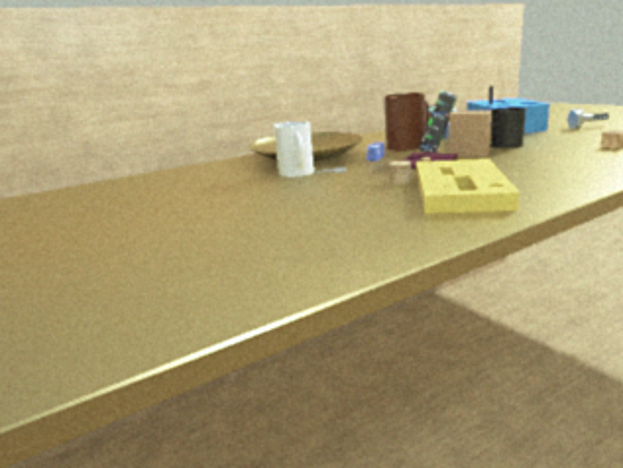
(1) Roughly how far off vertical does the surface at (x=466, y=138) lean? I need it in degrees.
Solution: 0 deg
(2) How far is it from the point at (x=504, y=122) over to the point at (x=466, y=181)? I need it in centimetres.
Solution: 34.7 centimetres
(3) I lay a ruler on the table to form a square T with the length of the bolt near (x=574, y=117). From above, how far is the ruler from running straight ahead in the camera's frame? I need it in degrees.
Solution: 4 deg
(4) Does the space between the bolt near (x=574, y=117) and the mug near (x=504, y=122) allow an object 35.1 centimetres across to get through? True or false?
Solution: false
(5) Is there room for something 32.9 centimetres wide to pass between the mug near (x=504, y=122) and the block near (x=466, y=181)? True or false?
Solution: false
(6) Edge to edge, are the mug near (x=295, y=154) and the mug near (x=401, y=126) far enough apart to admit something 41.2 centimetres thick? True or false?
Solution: false
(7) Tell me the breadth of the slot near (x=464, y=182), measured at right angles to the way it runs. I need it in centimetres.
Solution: 2.7 centimetres
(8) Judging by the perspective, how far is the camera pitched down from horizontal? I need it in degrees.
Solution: 20 deg
